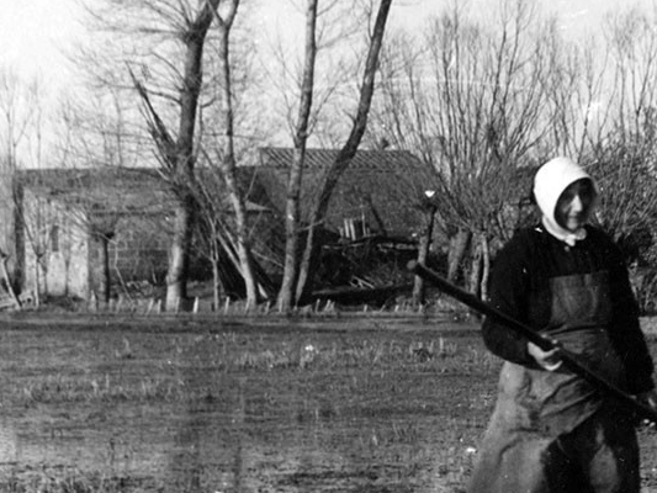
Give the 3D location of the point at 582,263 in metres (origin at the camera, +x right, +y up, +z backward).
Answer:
(1.08, -0.07, -7.02)

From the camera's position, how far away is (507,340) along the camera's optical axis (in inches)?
273

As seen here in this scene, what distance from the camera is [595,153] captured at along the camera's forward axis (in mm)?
36510

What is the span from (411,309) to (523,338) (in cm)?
3353

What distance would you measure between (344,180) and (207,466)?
3718cm

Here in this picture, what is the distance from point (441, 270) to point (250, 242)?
5.53 meters

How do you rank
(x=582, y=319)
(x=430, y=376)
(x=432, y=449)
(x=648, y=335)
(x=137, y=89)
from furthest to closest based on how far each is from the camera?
(x=137, y=89) > (x=648, y=335) > (x=430, y=376) > (x=432, y=449) > (x=582, y=319)

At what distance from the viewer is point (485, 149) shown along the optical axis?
124ft

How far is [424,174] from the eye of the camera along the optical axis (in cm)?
4016

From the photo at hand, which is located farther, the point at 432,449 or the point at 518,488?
the point at 432,449

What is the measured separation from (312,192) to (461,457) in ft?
99.3

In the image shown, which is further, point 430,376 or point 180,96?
point 180,96

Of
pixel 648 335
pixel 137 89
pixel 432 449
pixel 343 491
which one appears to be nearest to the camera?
pixel 343 491

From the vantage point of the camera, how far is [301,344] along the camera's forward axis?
26.6 meters

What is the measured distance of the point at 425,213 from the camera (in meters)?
43.1

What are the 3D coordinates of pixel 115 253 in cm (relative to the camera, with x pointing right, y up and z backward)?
(-638, -21, -4958)

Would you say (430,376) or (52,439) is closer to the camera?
(52,439)

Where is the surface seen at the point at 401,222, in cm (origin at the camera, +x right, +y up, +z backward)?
(225, 74, -5129)

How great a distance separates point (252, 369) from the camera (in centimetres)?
2153

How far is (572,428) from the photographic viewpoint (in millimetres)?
6976

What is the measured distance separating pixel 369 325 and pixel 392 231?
1903cm

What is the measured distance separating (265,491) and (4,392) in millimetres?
7973

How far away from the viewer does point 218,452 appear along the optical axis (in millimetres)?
13514
